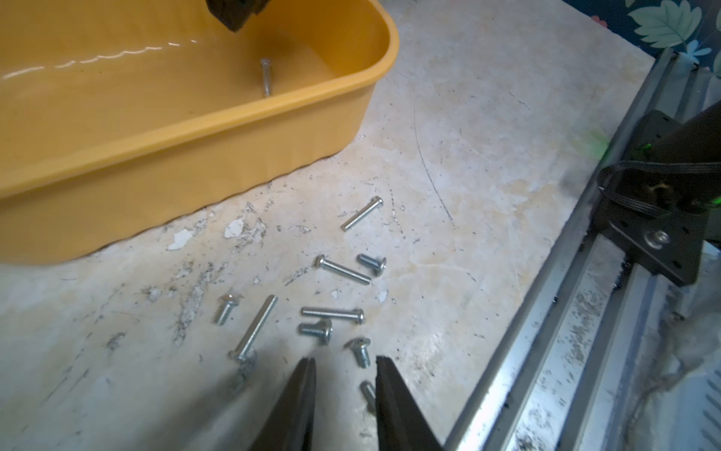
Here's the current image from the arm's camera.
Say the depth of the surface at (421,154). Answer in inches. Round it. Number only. 8
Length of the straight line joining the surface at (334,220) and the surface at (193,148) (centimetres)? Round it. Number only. 9
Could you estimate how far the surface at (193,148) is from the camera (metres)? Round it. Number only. 0.10
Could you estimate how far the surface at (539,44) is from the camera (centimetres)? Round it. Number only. 32
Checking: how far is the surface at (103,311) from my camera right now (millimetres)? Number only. 122
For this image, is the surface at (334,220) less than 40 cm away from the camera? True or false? True
